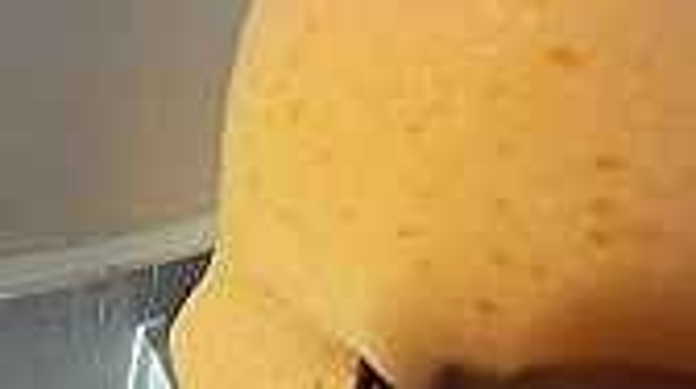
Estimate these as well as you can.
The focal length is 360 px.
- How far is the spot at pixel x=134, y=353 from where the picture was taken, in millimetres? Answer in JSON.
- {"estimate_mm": 698}
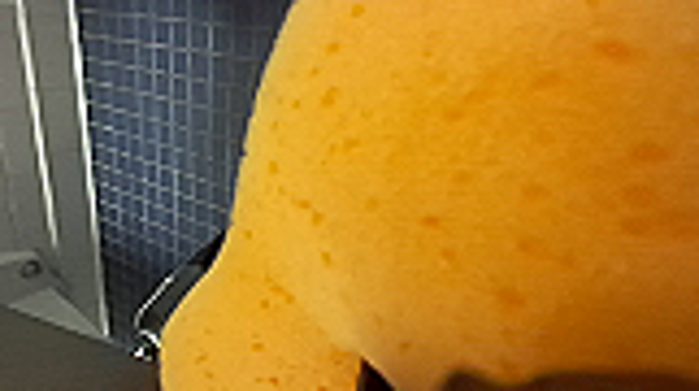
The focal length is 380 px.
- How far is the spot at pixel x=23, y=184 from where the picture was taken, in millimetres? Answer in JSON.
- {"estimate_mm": 857}
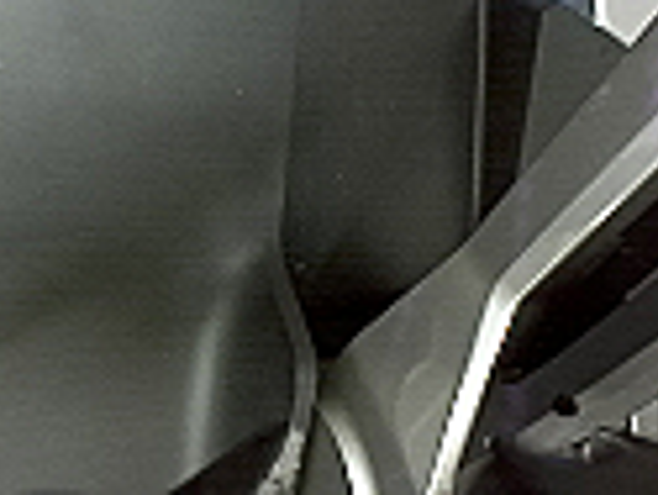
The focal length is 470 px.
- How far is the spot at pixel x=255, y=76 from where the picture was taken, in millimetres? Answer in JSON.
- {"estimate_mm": 227}
